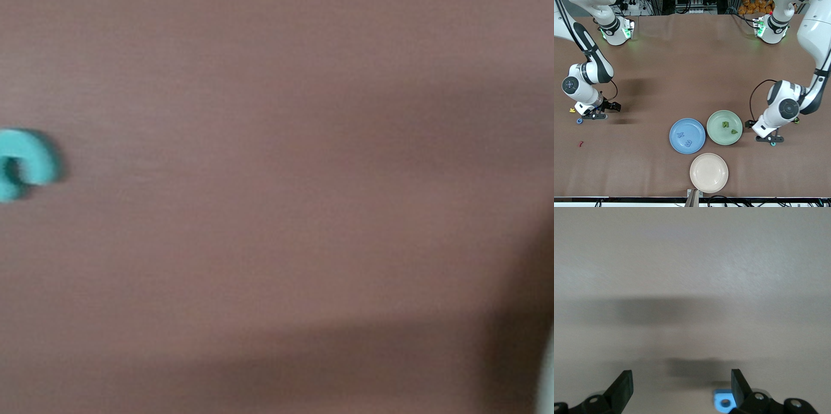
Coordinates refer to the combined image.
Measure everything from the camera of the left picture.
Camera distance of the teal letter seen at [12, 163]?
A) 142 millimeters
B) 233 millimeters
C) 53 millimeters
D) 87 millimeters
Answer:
B) 233 millimeters
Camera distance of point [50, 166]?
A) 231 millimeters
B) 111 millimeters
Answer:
A) 231 millimeters
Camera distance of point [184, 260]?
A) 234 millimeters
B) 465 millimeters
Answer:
A) 234 millimeters
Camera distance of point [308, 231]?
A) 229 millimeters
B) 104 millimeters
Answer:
A) 229 millimeters
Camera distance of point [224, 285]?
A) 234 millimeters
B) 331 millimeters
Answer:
A) 234 millimeters
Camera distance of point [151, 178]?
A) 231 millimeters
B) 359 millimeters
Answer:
A) 231 millimeters
